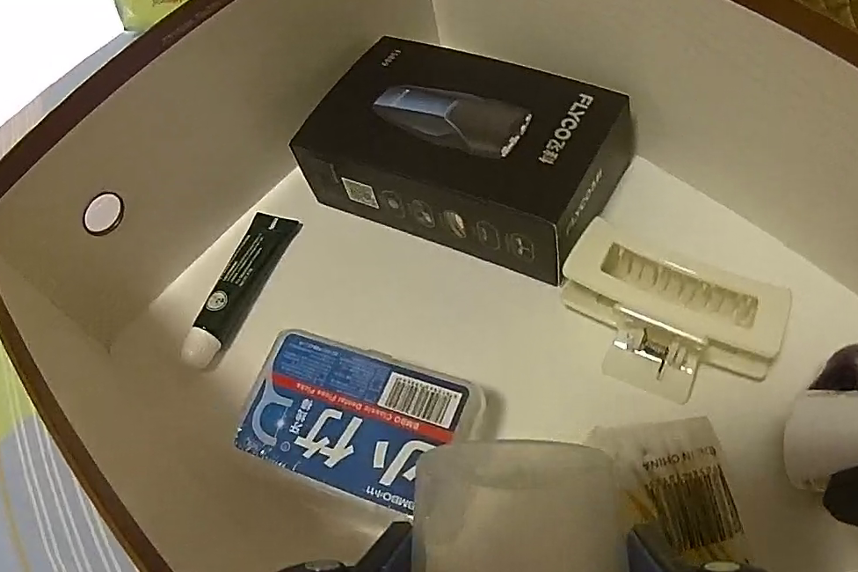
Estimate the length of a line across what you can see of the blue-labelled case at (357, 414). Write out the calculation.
Real span ≈ 5.0 cm
Edge pixels: (330, 488), (380, 354)
Apparent span = √((380 - 330)² + (488 - 354)²) = 143 px
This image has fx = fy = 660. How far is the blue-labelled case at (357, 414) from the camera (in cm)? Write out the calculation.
Distance from the camera = focal length · real span / apparent span = 660 · 5.0 / 143 = 23.1 cm
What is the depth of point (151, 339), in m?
0.267
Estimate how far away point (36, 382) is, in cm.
14.1
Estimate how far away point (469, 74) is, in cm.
26.5
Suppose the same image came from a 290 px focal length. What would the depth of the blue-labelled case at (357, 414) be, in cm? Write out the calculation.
Distance from the camera = focal length · real span / apparent span = 290 · 5.0 / 143 = 10.1 cm
